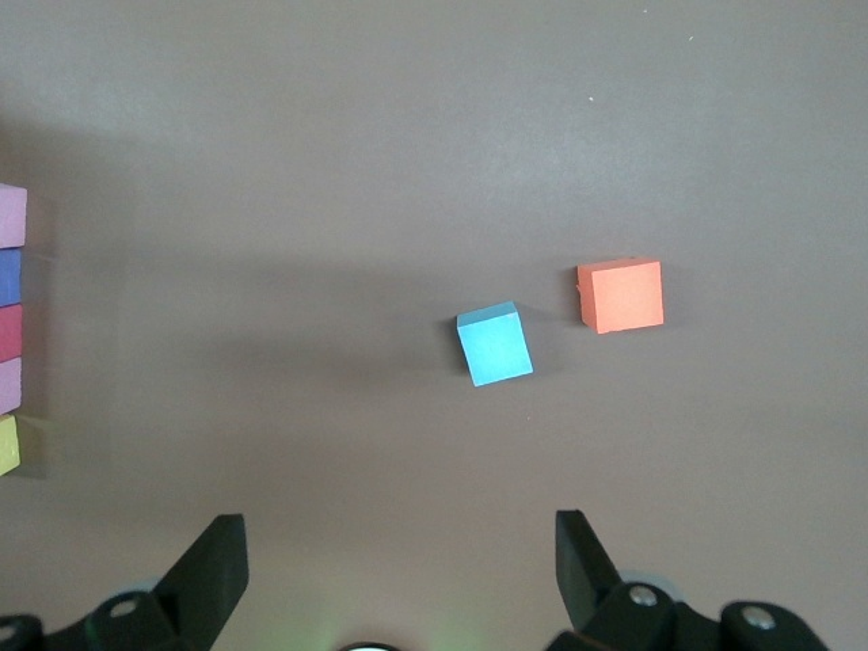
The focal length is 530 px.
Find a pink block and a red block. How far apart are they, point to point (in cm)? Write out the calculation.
Pink block: at (14, 197), depth ≈ 52.6 cm
Red block: at (10, 315), depth ≈ 55.5 cm
Gap across the image ≈ 12.2 cm
Depth gap = 55.5 - 52.6 = 2.9 cm
Straight-line distance = sqrt(gap across the image^2 + depth gap^2) = sqrt(12.2^2 + 2.9^2) = 12.5 cm
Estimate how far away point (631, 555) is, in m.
0.59
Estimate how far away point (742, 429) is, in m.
0.55
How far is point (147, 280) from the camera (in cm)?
55.2
